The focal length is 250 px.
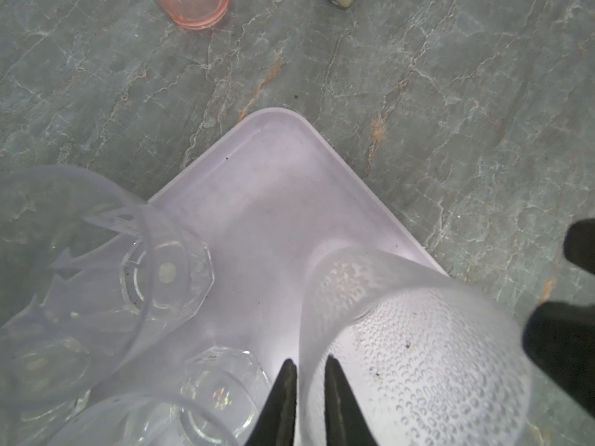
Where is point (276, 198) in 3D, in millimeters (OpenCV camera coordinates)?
(-15, -17, 192)

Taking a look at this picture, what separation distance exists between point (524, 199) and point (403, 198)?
96mm

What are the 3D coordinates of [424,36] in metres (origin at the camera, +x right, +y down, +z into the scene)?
(0.110, -0.150, 0.211)

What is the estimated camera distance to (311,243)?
7.30 inches

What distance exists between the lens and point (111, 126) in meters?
0.211

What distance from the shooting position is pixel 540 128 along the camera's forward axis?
0.194 m

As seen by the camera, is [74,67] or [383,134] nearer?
[383,134]

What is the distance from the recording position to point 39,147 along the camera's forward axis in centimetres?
21.1

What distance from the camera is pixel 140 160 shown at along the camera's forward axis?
0.205m

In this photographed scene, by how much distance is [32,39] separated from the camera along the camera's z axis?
0.227m

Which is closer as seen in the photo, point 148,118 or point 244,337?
point 244,337

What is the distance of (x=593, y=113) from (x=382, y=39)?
183 millimetres

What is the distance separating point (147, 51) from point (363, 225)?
0.225m

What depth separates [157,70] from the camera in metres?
0.217

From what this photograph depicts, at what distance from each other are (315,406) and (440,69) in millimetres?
246

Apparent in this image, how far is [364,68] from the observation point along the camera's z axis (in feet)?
0.685

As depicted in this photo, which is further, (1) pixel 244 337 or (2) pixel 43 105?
(2) pixel 43 105

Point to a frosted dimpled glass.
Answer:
(421, 366)
